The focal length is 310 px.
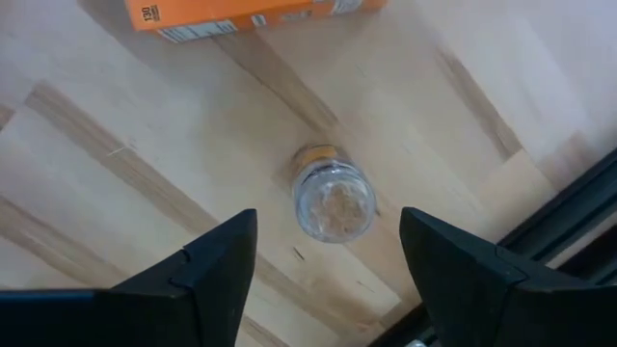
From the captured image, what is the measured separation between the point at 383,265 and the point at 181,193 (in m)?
0.144

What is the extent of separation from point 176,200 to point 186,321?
0.153 metres

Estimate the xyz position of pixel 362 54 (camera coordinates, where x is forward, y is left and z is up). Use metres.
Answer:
(0.179, -0.032, 0.066)

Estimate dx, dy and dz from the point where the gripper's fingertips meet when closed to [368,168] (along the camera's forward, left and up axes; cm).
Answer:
(9.0, -2.9, 2.0)

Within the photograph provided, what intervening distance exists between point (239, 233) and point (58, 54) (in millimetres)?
164

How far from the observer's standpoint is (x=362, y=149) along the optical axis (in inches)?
7.68

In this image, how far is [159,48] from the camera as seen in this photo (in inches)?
6.71

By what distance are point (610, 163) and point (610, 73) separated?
58mm

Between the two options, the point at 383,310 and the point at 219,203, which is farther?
the point at 383,310

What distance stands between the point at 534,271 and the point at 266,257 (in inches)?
6.73

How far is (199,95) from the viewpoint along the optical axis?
0.179 meters

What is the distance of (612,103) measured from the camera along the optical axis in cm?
19.7

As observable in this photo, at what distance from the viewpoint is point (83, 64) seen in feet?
0.557

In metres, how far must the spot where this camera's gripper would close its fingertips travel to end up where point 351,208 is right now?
0.036

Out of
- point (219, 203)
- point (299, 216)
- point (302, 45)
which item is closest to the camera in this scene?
point (299, 216)

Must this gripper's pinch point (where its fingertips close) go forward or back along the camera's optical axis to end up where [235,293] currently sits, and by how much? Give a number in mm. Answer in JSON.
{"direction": "back", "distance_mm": 27}

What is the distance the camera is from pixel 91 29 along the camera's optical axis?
6.51 inches

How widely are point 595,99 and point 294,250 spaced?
21.5 centimetres

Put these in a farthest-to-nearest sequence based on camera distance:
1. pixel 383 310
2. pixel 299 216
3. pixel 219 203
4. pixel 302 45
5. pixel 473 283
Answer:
pixel 383 310
pixel 219 203
pixel 302 45
pixel 299 216
pixel 473 283

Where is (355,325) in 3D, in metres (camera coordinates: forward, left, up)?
(0.234, -0.037, -0.116)

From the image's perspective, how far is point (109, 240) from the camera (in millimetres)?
201

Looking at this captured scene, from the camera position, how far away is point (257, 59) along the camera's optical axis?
17.6cm

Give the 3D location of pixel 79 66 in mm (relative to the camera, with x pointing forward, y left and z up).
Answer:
(170, 124, 57)

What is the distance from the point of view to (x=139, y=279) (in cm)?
6.1

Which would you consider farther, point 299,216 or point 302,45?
point 302,45

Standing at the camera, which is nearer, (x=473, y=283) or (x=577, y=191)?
(x=473, y=283)

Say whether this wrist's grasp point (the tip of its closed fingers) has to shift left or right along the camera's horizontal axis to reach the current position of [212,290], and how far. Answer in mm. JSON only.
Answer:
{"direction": "left", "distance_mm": 31}
